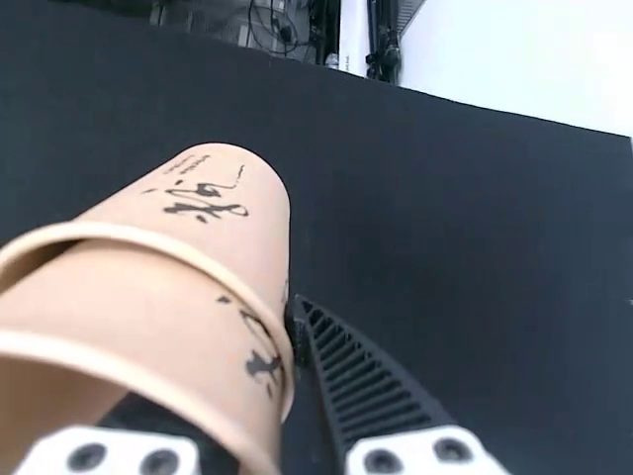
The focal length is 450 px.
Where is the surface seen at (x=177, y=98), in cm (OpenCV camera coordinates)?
(-10.2, -10.2, 34.6)

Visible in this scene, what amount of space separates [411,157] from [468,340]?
153 mm

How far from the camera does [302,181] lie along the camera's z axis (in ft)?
1.148

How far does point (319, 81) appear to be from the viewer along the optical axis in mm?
376

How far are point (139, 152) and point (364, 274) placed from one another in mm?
189

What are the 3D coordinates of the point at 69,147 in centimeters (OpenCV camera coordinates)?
(-17.0, -5.9, 31.9)

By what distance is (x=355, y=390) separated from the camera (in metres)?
0.094

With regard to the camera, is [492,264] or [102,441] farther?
[492,264]

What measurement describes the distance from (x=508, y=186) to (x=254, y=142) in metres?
0.221

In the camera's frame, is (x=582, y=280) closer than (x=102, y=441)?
No

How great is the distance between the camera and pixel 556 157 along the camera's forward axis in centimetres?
40.9

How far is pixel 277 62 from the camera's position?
37.2 cm

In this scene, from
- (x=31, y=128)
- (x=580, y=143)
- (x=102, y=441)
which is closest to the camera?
(x=102, y=441)

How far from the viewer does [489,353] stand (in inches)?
13.71

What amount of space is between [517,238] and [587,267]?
0.069m

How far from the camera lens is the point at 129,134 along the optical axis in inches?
13.02

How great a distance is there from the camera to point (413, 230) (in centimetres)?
36.0

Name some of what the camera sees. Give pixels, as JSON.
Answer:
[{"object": "nested cups", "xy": [149, 298]}]
